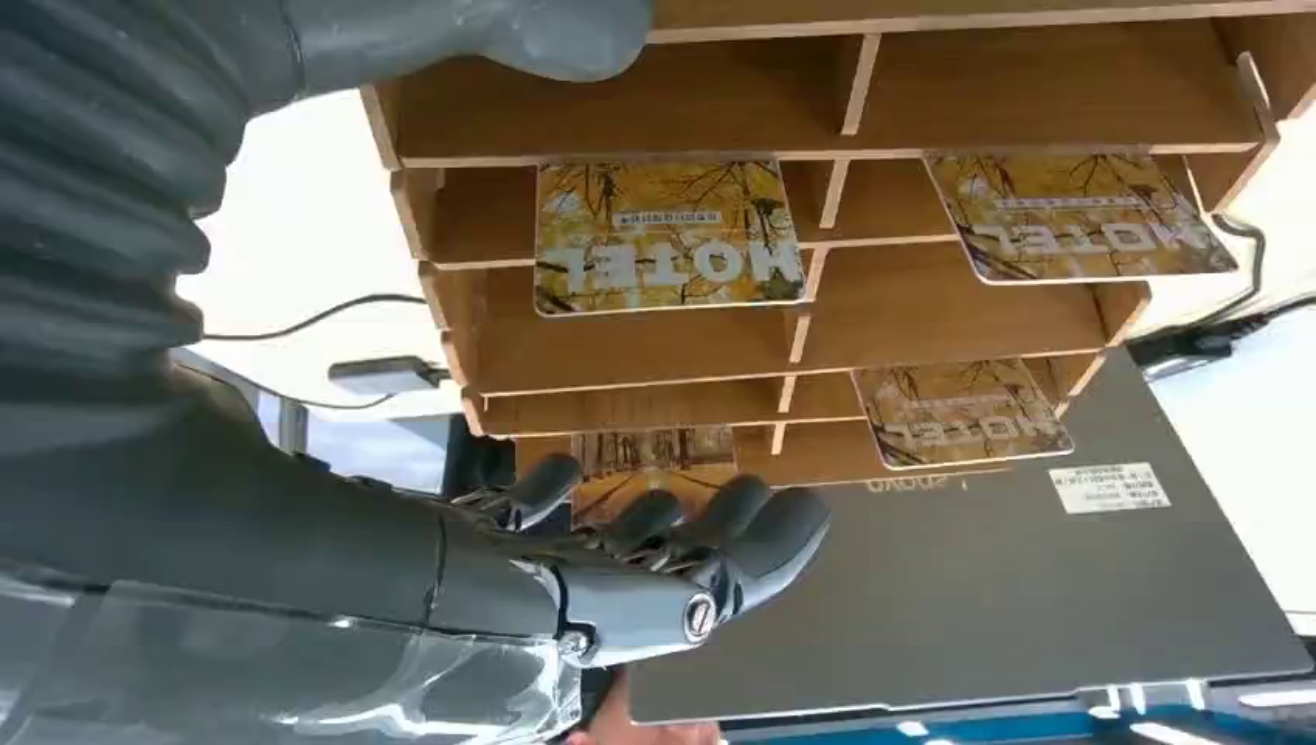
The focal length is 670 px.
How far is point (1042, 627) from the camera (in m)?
0.357
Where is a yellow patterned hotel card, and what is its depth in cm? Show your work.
Location: (956, 412)
Edges: (869, 420), (1050, 404)
Size in the image = sqrt((1050 - 869)^2 + (420 - 404)^2) = 182 px
Real size ≈ 5.3 cm
Distance = focal length * real size / size in the image = 670 * 5.3 / 182 = 19.5 cm
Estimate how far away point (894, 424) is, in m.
0.194
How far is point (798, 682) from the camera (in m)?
0.341
